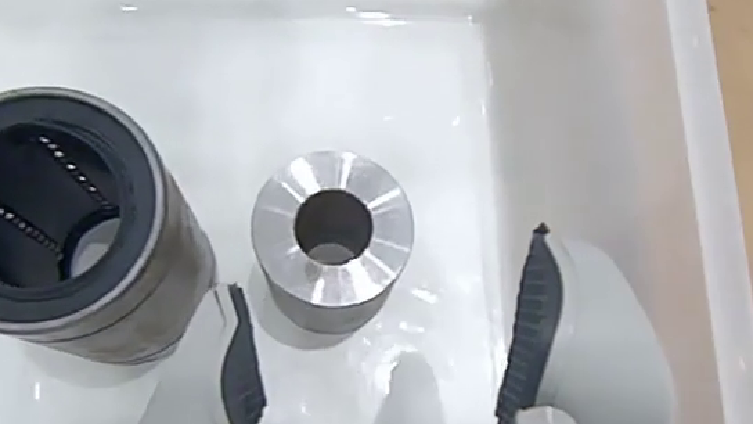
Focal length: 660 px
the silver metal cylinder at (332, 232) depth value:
6.5 in
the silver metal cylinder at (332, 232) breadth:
1.6 in
